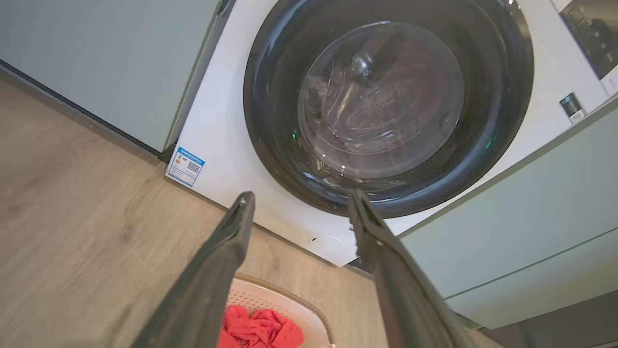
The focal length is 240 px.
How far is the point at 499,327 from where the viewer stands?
104.8 cm

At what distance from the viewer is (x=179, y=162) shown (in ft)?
1.909

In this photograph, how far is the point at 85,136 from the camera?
587mm

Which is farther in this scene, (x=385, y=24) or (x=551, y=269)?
(x=551, y=269)

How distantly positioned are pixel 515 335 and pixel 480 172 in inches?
48.81

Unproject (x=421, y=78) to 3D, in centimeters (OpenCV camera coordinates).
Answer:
(20.2, -15.8, 41.7)

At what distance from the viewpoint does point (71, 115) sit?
0.595 metres

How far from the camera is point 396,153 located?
1.676 feet

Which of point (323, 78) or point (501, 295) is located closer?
point (323, 78)

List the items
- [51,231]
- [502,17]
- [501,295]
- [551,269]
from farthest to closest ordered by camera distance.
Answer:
[501,295] > [551,269] > [51,231] > [502,17]

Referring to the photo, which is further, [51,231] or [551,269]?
[551,269]

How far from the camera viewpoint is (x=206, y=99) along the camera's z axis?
470 mm

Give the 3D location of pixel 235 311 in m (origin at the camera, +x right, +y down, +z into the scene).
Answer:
(-0.146, 0.291, 0.471)

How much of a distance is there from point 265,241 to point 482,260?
67.6cm

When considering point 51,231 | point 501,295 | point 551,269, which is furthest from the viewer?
point 501,295

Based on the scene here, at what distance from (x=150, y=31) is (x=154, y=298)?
20.13 inches

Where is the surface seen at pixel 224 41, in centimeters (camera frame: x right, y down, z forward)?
(-14.4, -21.6, 40.2)

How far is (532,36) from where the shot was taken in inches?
13.87

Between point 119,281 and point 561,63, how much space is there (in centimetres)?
89.4

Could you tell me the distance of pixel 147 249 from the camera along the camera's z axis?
515 millimetres

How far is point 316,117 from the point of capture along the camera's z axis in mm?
487

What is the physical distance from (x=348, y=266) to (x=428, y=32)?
752mm

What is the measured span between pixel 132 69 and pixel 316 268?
709 millimetres
